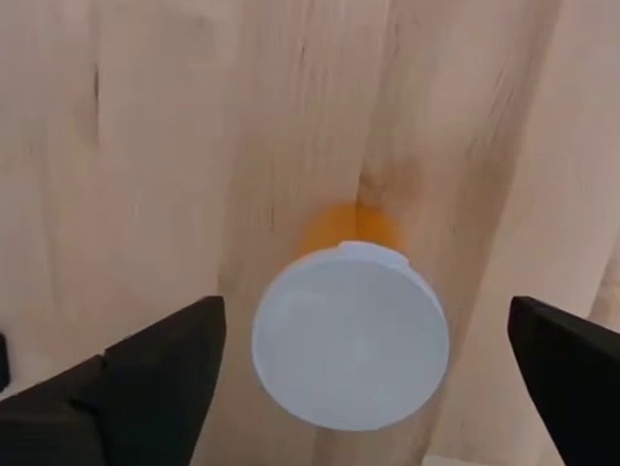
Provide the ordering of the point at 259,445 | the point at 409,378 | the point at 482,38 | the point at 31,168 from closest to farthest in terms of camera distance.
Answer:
1. the point at 409,378
2. the point at 482,38
3. the point at 31,168
4. the point at 259,445

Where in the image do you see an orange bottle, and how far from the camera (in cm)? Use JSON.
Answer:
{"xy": [350, 331], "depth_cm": 9.9}

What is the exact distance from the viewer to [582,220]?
151 mm

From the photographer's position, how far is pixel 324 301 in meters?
0.10

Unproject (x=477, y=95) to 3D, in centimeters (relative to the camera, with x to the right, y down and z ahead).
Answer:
(5.4, -4.4, 14.4)

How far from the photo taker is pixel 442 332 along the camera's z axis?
0.10m

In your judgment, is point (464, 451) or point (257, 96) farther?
point (464, 451)

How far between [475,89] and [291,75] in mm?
59

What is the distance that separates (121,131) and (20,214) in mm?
52

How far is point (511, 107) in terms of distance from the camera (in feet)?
0.47

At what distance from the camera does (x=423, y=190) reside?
0.506 ft

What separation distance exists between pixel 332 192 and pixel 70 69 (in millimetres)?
96

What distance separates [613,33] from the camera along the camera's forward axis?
0.14 m

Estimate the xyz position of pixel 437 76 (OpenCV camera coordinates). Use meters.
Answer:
(0.041, -0.050, 0.143)

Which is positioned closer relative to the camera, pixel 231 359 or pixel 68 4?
pixel 68 4

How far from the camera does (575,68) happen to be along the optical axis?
0.454 ft

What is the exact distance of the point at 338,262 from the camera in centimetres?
9.6

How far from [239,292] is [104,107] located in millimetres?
79
